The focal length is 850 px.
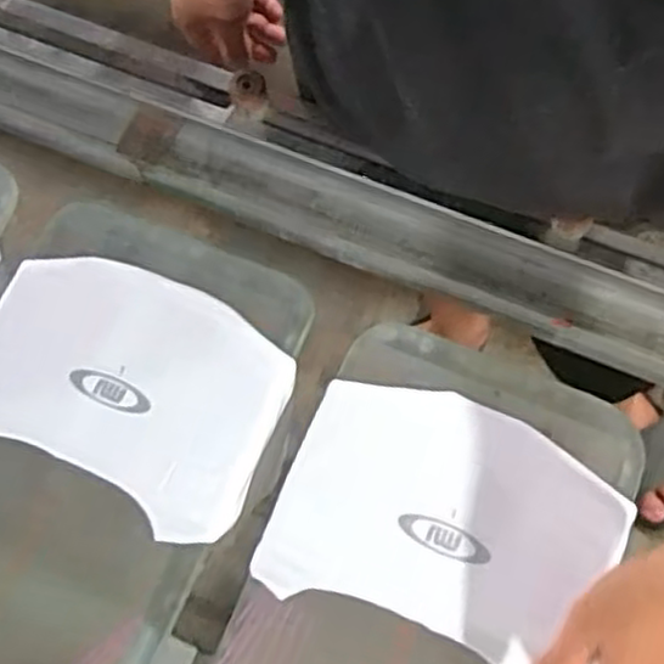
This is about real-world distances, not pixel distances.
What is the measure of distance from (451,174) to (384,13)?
0.107 meters

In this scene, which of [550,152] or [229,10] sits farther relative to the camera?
[229,10]

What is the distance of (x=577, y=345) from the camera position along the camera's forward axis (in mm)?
580

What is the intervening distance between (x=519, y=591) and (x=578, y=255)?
214 millimetres

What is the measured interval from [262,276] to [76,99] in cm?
21.5

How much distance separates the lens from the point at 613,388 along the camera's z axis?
2.964ft

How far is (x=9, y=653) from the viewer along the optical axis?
516 mm

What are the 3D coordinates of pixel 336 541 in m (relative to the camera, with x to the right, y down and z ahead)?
(0.003, 0.126, 0.531)

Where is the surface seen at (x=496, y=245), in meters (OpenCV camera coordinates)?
(0.113, -0.061, 0.577)

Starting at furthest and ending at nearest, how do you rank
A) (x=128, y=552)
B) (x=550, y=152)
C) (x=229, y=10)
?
(x=229, y=10)
(x=128, y=552)
(x=550, y=152)

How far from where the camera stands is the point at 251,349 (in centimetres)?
56.3

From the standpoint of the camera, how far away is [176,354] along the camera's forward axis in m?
0.567

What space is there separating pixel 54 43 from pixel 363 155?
260 mm

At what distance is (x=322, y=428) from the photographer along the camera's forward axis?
1.813 feet

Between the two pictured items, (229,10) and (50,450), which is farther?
(229,10)

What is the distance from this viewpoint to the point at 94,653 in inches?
20.32

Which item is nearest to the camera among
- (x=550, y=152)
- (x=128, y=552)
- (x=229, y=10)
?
(x=550, y=152)

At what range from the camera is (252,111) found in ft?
1.888

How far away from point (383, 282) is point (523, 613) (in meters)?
0.923

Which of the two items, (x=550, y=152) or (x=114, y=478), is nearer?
(x=550, y=152)

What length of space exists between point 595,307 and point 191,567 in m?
0.305

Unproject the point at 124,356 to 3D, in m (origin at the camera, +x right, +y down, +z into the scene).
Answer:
(-0.137, 0.015, 0.572)

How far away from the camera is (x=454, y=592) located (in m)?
0.515
